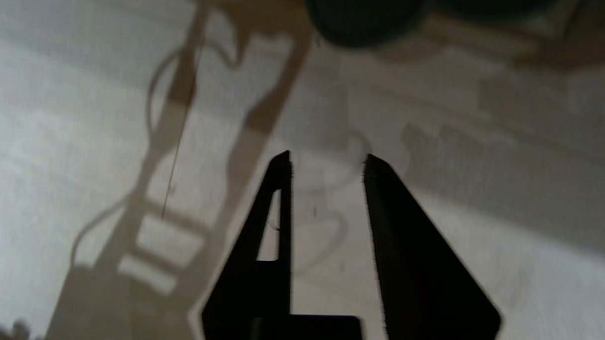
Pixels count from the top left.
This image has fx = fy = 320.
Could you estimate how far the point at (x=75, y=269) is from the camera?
Approximately 38.3 cm
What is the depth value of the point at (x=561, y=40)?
Approximately 25.5 cm
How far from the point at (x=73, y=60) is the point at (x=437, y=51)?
Approximately 35.8 cm
